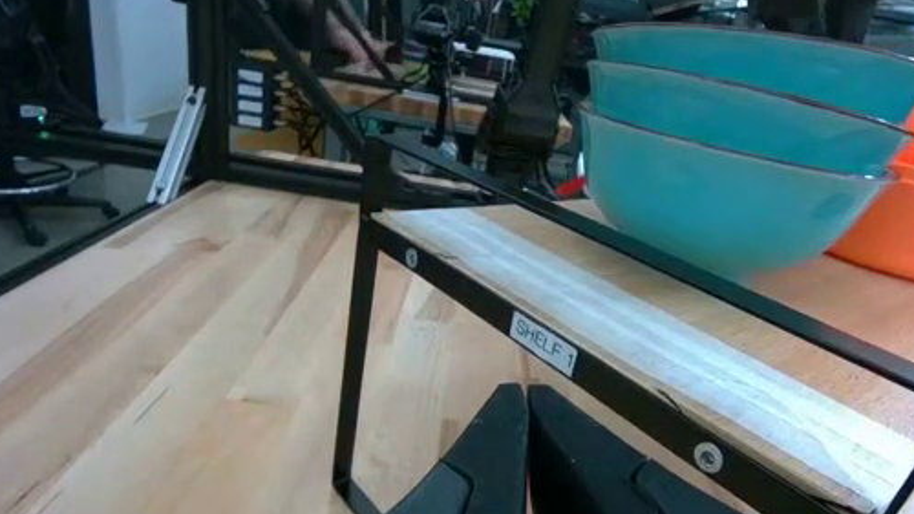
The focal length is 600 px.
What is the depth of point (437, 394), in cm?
39.9
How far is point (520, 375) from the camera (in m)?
0.438
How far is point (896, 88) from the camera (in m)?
0.172
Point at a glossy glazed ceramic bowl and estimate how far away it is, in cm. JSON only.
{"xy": [743, 211], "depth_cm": 19.1}
